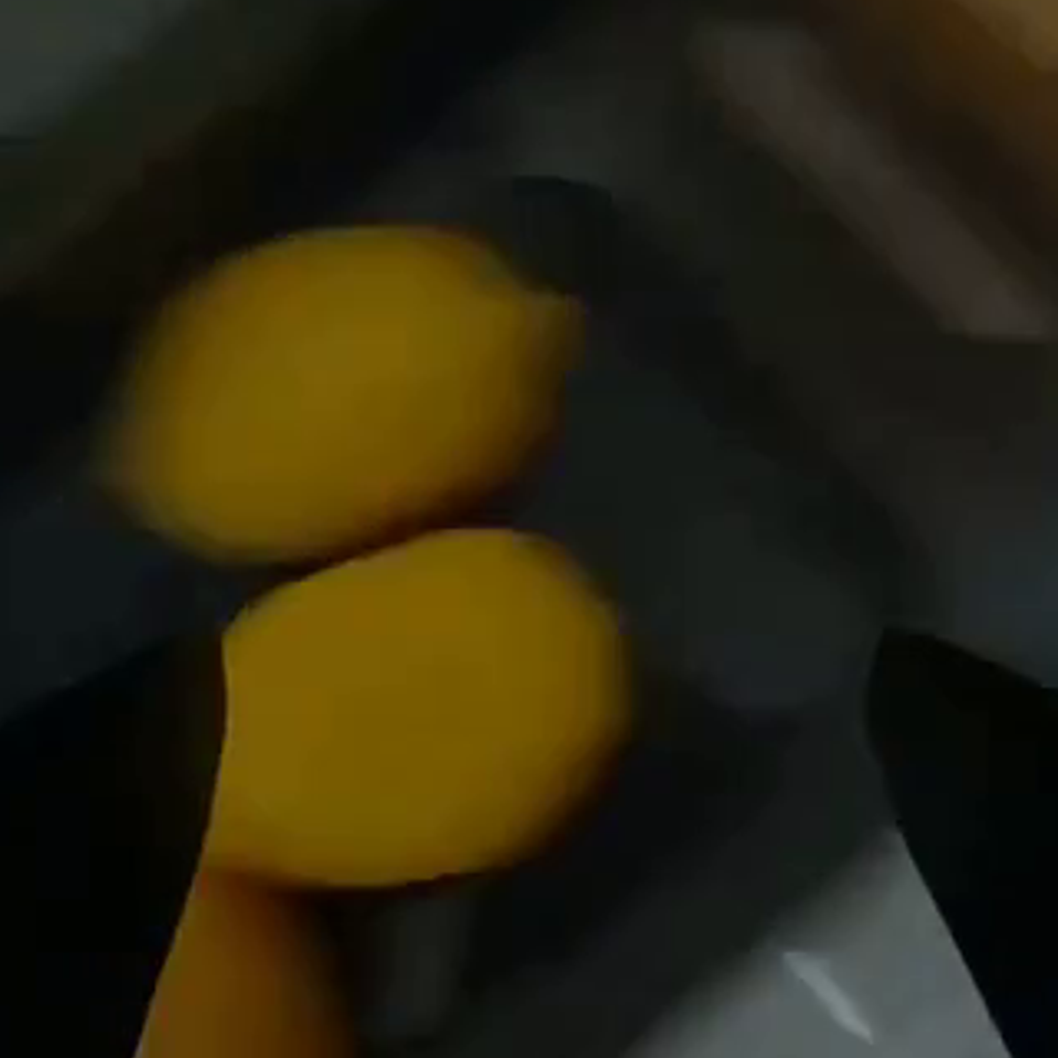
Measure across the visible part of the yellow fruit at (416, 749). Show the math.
Actual size ≈ 5.1 cm
Edge pixels: (416, 540), (416, 877)
Size in the image = 877 − 540 = 337 px
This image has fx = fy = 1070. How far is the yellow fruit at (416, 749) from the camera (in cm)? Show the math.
Depth = focal length × actual size / size in the image = 1070 × 5.1 / 337 = 16.2 cm
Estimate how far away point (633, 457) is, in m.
0.21
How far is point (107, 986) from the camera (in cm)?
7.9
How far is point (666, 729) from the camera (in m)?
0.20
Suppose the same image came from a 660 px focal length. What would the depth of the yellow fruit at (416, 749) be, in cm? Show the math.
Depth = focal length × actual size / size in the image = 660 × 5.1 / 337 = 10.0 cm
